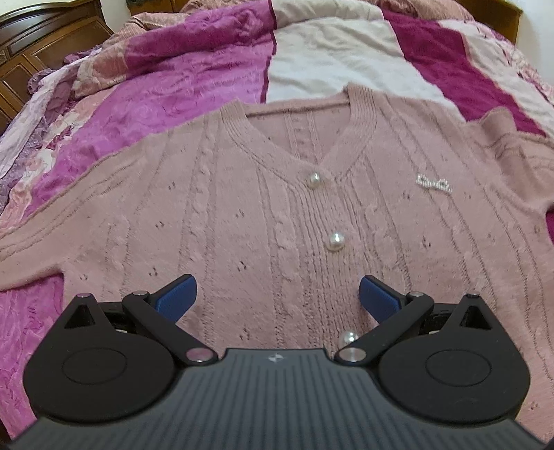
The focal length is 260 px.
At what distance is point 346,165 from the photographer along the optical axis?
234 mm

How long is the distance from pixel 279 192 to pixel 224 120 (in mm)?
143

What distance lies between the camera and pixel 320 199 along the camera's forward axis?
0.688 feet

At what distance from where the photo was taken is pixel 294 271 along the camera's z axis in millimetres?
174

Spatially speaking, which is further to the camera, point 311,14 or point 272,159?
point 311,14

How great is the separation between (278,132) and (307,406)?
0.906 feet

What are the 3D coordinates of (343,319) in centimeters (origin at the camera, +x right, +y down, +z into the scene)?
(4.1, 6.4, 15.0)

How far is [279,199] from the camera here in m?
0.218

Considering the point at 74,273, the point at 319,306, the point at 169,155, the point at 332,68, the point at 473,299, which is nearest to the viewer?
the point at 473,299

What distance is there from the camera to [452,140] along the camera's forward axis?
0.781ft

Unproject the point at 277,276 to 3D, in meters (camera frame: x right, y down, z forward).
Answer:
(0.000, 0.040, 0.175)

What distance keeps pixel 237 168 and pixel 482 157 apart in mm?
273

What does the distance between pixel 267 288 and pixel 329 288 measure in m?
0.041

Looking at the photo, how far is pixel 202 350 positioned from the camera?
0.200ft

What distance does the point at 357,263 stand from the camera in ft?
0.554

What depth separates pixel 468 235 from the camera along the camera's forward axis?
0.168 m

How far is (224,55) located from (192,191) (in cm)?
41.5

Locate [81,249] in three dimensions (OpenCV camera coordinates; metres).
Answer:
(-0.192, 0.031, 0.200)

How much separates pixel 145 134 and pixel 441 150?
382 mm

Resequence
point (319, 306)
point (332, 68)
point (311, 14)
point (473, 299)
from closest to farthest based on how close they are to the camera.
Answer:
1. point (473, 299)
2. point (319, 306)
3. point (332, 68)
4. point (311, 14)

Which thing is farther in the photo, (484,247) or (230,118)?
(230,118)

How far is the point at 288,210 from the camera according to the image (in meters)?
0.209

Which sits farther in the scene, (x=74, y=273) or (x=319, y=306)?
(x=74, y=273)
